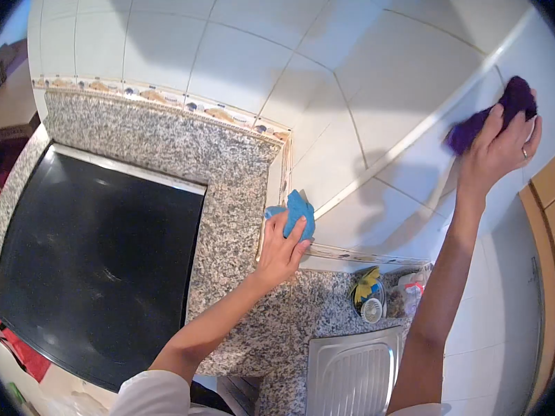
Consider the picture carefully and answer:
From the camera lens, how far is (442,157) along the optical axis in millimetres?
190

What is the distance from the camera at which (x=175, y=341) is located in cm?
26.8

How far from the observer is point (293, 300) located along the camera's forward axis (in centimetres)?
52.2

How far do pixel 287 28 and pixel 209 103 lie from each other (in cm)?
27.7

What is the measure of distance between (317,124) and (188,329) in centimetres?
50.0

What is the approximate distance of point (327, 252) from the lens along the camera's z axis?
0.458 m

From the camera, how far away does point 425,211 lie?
0.978ft

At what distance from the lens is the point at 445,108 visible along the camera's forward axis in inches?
5.50

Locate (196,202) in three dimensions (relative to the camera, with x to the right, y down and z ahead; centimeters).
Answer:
(-21.9, -1.4, 55.0)

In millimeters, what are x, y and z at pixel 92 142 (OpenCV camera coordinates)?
(-559, -194, 437)

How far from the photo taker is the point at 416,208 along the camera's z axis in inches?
11.52

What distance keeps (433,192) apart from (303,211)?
207mm

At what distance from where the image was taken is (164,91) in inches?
17.20

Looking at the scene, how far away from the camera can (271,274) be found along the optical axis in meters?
0.362

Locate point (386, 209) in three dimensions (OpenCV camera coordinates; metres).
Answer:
(0.168, 0.002, 0.297)

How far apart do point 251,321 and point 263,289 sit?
164mm
